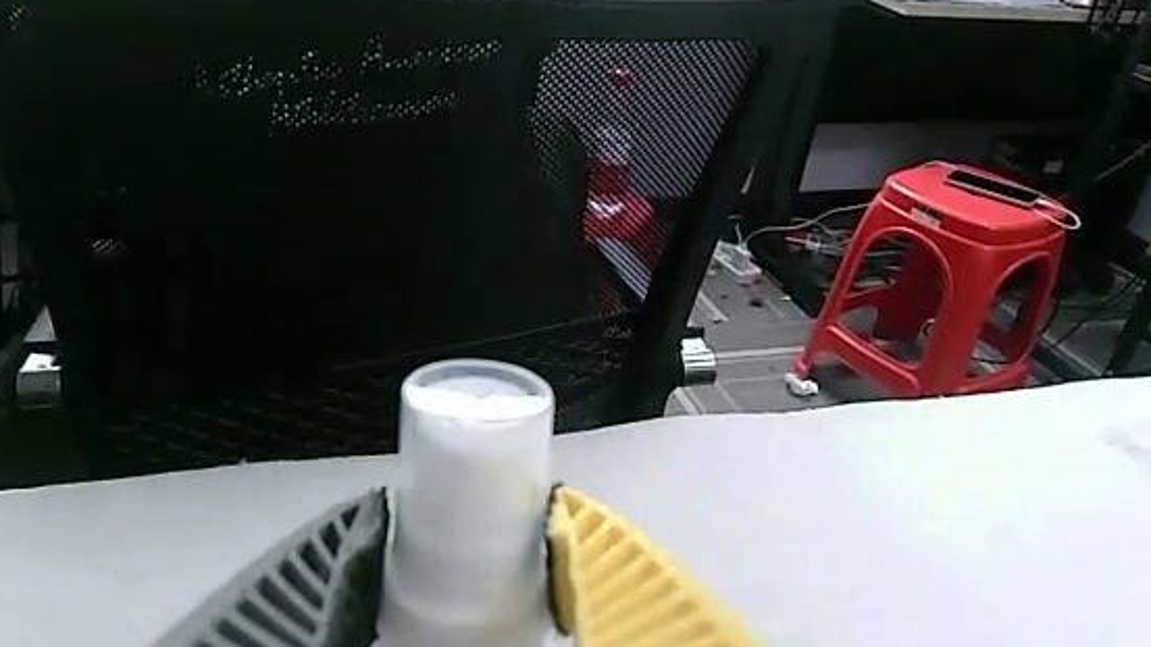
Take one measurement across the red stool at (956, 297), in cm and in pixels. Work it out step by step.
Physical span ≈ 39.9 cm
Endpoints: (839, 260), (1043, 325)
Span in pixels = √((1043 − 839)² + (325 − 260)²) = 214 px
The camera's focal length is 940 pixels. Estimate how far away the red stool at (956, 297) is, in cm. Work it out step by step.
Distance from the camera = focal length × physical span / span in pixels = 940 × 39.9 / 214 = 175.3 cm
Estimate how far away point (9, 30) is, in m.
0.464
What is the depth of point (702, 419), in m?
0.481
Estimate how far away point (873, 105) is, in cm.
221.6
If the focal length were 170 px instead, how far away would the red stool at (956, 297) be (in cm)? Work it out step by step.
Distance from the camera = focal length × physical span / span in pixels = 170 × 39.9 / 214 = 31.7 cm
